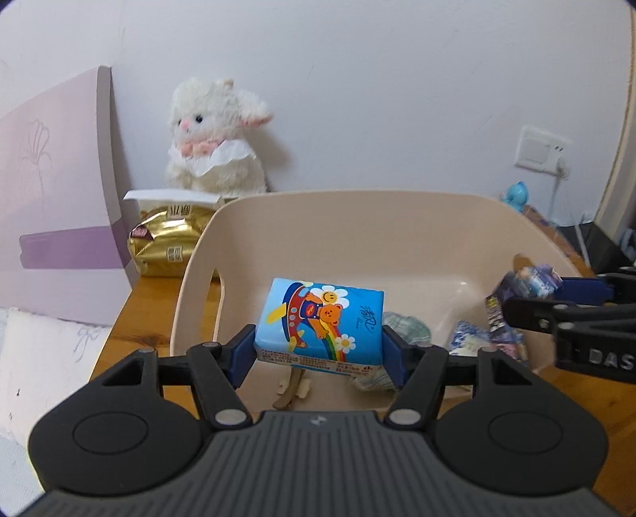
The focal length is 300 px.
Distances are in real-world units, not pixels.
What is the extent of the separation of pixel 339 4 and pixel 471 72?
0.25 metres

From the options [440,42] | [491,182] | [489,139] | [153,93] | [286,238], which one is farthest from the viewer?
[491,182]

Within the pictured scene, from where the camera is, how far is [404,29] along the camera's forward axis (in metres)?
0.36

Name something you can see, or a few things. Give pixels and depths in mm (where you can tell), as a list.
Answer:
- blue cartoon tissue pack (320, 322): 143 mm
- beige plastic basket (318, 210): 279 mm
- pink board (55, 198)
- gold packet (167, 242): 325 mm
- white plush lamb (216, 139): 367 mm

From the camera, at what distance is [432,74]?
0.40m

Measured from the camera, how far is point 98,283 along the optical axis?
1.641 ft

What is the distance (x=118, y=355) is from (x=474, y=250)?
414 millimetres

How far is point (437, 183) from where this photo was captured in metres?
0.54

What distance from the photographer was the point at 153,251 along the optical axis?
0.32m

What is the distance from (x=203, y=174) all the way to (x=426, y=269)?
0.30 metres

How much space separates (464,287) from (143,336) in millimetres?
375

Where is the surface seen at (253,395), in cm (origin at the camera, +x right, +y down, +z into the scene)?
(-5.6, 11.5, 23.0)

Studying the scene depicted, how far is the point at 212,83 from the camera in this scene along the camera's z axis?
1.106ft

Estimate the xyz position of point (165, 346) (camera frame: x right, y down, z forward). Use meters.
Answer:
(-0.159, 0.090, 0.268)

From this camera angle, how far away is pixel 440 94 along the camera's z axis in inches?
16.80

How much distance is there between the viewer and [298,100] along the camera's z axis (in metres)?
0.44

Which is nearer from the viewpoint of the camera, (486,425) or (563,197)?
(486,425)
